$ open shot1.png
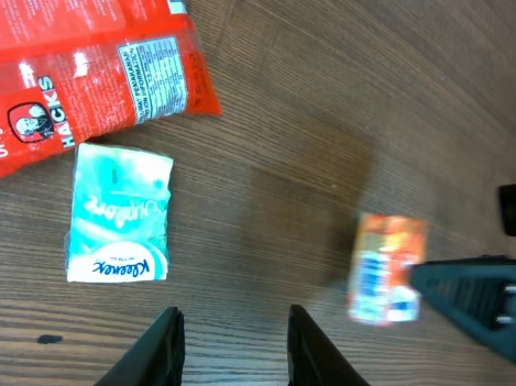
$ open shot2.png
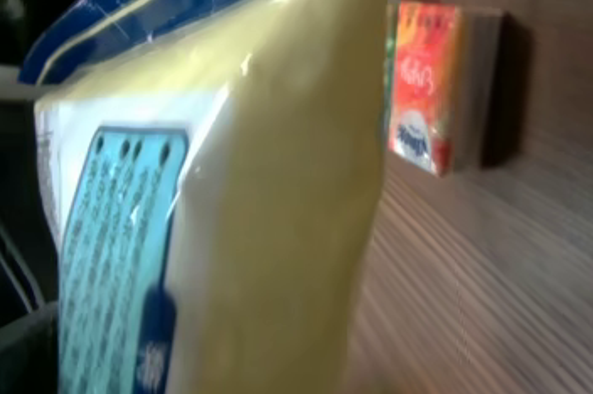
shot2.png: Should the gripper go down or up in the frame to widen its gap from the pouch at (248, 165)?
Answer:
down
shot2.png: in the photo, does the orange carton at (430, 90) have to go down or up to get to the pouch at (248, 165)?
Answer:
down
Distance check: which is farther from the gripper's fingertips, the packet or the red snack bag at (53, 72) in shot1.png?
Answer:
red snack bag
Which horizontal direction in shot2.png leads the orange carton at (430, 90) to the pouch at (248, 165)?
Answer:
left
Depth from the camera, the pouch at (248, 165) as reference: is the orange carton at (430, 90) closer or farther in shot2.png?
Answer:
farther
